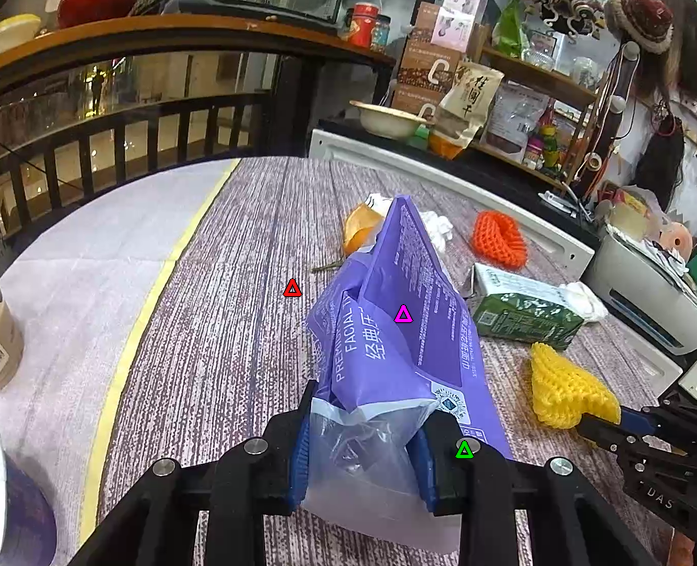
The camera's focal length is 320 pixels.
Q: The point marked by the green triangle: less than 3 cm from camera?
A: no
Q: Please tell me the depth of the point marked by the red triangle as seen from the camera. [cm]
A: 25.7 cm
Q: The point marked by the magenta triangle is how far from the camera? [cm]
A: 15.4 cm
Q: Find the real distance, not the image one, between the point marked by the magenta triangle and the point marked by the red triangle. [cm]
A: 12.7 cm
